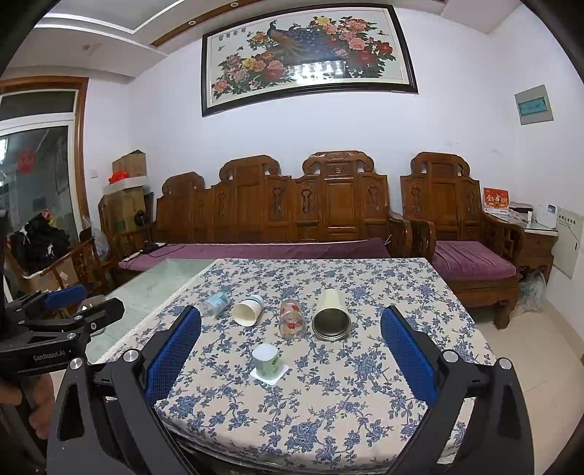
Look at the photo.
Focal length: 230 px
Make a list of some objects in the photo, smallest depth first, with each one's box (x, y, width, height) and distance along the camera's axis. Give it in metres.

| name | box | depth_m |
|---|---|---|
| white paper cup | [252, 343, 30, 36] | 0.376 |
| white paper cup | [312, 289, 39, 52] | 0.515 |
| clear glass cup | [278, 299, 29, 40] | 0.560 |
| white paper cup | [231, 294, 33, 33] | 0.569 |
| clear plastic bottle | [196, 292, 34, 25] | 0.597 |
| purple seat cushion | [432, 241, 84, 40] | 0.964 |
| wooden armchair | [400, 152, 123, 177] | 1.031 |
| purple seat cushion | [119, 238, 272, 33] | 1.360 |
| wooden sofa | [155, 151, 257, 106] | 1.555 |
| cardboard box | [105, 186, 41, 47] | 1.649 |
| cardboard box | [112, 150, 35, 28] | 1.805 |

